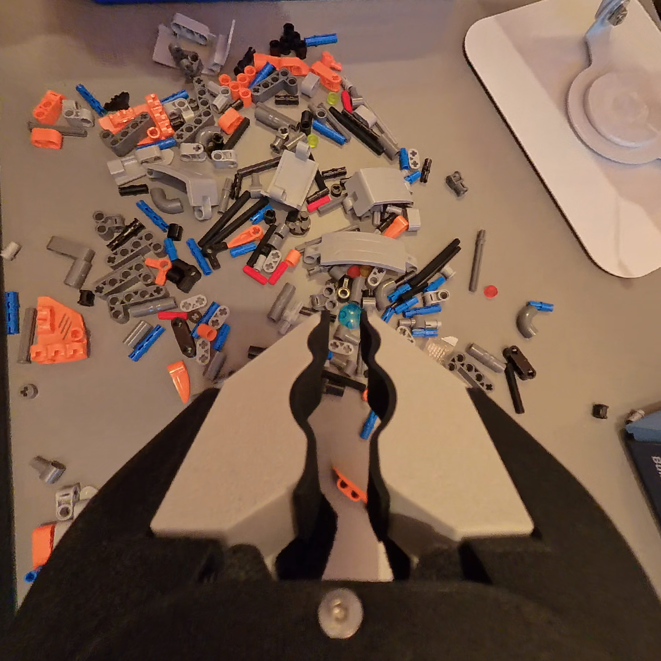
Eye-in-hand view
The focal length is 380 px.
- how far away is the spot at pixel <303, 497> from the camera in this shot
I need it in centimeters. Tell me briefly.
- Depth: 7.0 centimetres.
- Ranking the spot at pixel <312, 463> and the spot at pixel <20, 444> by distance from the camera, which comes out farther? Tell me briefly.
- Farther: the spot at pixel <20, 444>
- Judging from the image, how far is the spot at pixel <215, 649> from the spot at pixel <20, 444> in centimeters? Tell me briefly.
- About 21.7 centimetres apart.
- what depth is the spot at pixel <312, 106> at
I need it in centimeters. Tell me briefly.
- About 26.3 centimetres.
